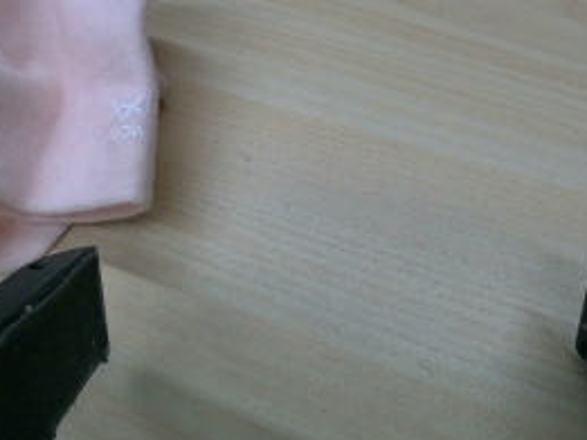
Who's farther from the camera here, point (158, 346) or point (421, 75)?
Answer:
Point (421, 75) is further.
Who's farther from the camera here, point (86, 144) or point (403, 104)?
Answer:
Point (403, 104) is further.
Give an estimate of the distance between point (437, 335) and point (354, 268). I need it in centimetres.
Answer:
Close to 2.4 cm.
How far from point (421, 75) is point (403, 104)? I need it in centimetres.
Answer:
Looks like 1.2 cm.
Estimate the camera's range to point (354, 268). I need it in centimetres.
Answer:
Maybe 11.4 cm.
Distance, point (86, 144) to point (340, 212)? I need it in centimetres.
Answer:
It comes to 6.1 cm.
i need the depth for point (437, 335)
I need it in centimetres.
Answer:
The depth is 10.5 cm.
